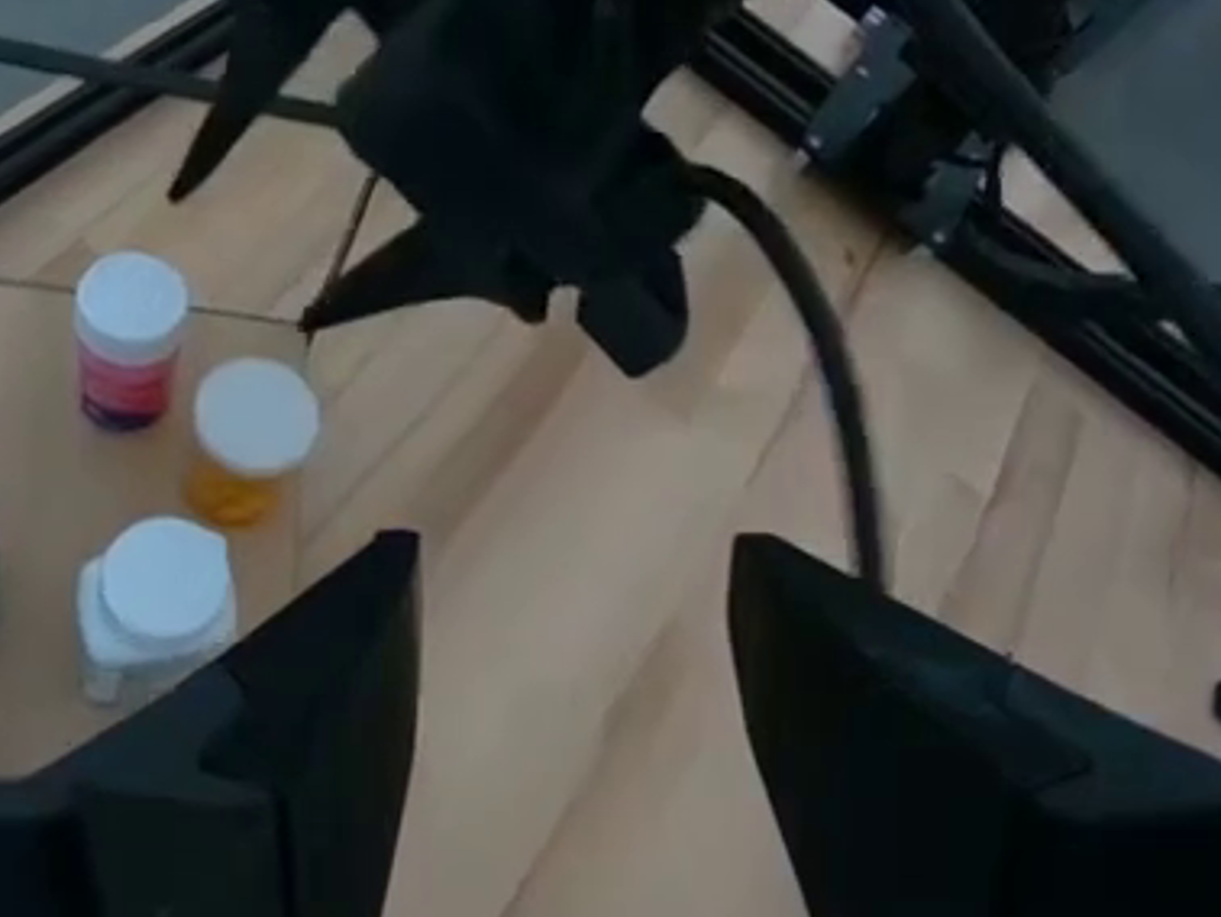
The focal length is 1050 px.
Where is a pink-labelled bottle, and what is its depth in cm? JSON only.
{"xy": [130, 295], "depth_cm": 37.6}
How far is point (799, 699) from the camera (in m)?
0.088
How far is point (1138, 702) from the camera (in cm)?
61.3
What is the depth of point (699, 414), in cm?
60.1
